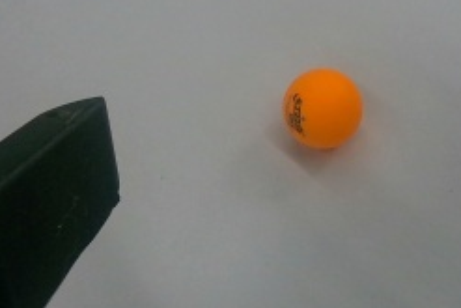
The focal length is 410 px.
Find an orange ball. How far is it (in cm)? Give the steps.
Location: (321, 103)
Opposite edges: (321, 68), (321, 148)
Size in pixels = 148 − 68 = 80 px
True size ≈ 3.9 cm
Distance from the camera = focal length × true size ÷ size in pixels = 410 × 3.9 ÷ 80 = 20.0 cm
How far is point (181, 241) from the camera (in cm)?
19.6
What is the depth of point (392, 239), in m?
0.19
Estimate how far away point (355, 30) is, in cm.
25.7
